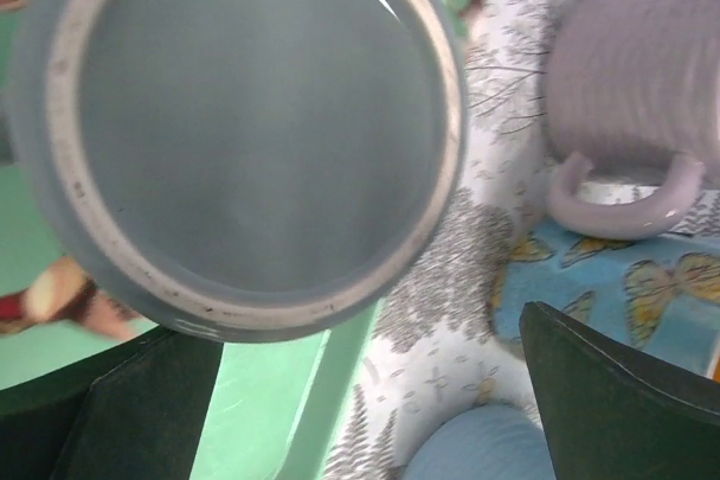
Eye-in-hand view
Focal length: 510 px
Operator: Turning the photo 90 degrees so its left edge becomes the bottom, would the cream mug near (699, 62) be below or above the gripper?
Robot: above
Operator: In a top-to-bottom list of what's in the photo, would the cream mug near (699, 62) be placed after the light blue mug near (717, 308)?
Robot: no
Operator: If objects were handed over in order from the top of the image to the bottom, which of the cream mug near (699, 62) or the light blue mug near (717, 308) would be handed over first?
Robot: the cream mug
